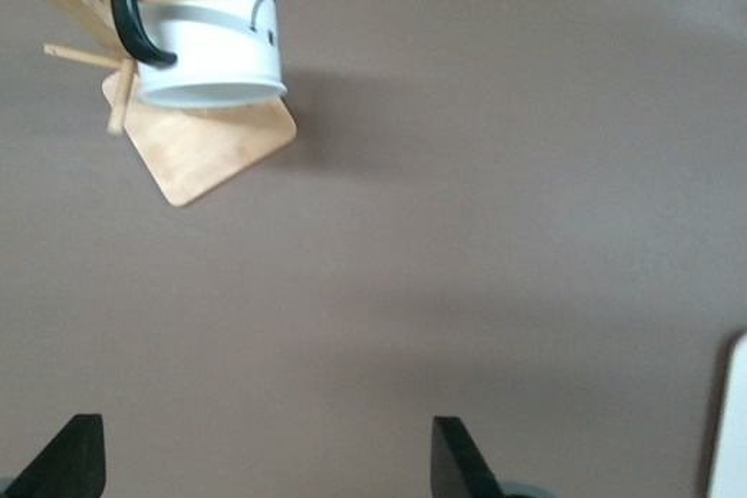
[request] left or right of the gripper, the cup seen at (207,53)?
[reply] left
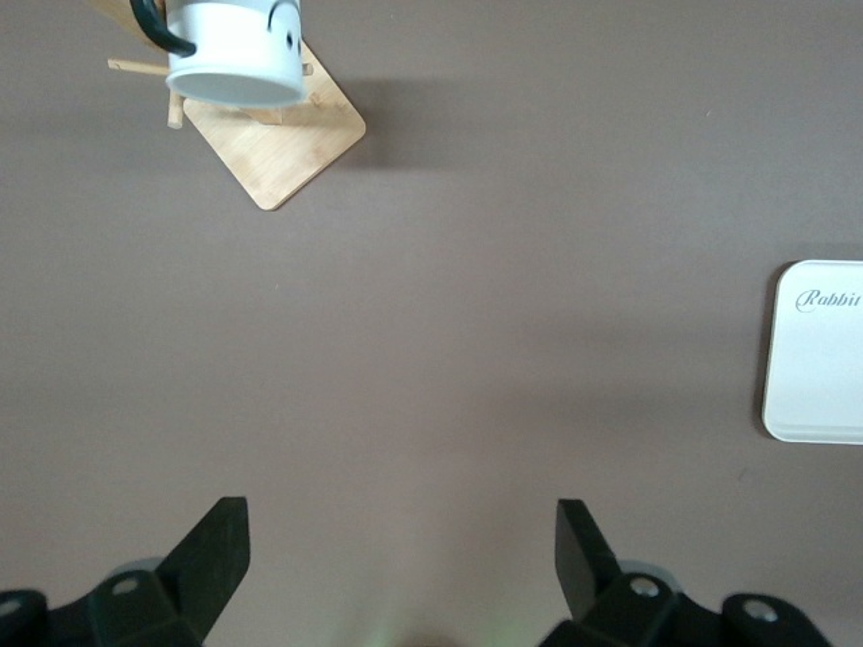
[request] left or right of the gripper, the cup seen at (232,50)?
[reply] left
